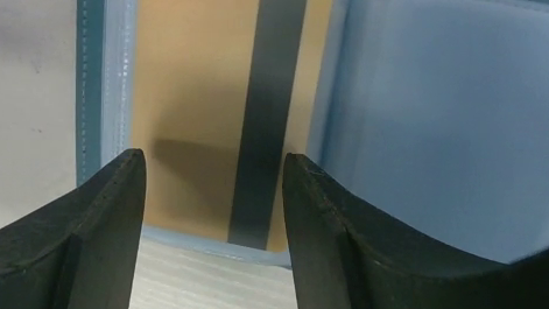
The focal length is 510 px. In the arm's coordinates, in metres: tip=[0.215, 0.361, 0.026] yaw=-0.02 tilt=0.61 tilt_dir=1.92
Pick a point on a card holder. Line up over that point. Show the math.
Card holder: at (478, 74)
Where the gripper would land: (216, 155)
Error right in the image ~ 0.068 m
Error up in the image ~ 0.031 m
Image right, in the arm's axes = (cos(yaw), sin(yaw)) = (cos(-0.02), sin(-0.02)) = (1.000, -0.020)
Image up, in the arm's axes = (-sin(yaw), cos(yaw)) = (0.020, 1.000)
Move = error right * image right + error up * image up = 0.068 * (1.000, -0.020) + 0.031 * (0.020, 1.000) = (0.069, 0.030) m
Goal = tip + move = (0.215, 0.361) + (0.069, 0.030) = (0.284, 0.391) m
Length of the move = sqrt(0.069**2 + 0.030**2) = 0.075 m
Already lined up (within 0.02 m)? 0.075 >= 0.02, so no
